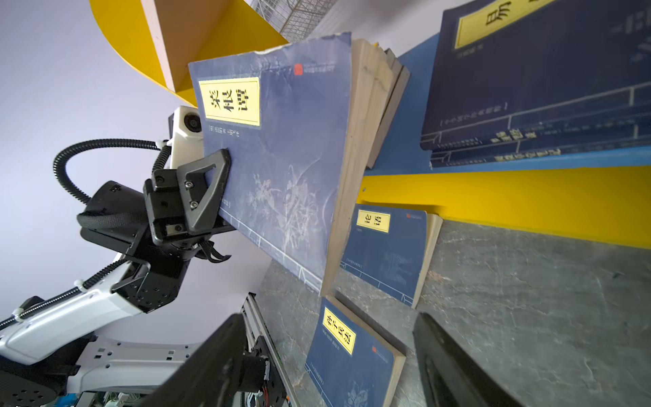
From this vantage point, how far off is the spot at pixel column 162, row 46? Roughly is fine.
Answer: 24 centimeters
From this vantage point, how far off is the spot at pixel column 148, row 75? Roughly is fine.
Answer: 34 centimeters
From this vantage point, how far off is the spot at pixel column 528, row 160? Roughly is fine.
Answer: 15 centimeters
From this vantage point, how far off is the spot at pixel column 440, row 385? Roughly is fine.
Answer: 8 centimeters
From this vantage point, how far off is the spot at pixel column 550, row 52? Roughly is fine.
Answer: 14 centimeters
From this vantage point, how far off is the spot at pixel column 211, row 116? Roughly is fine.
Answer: 20 centimeters
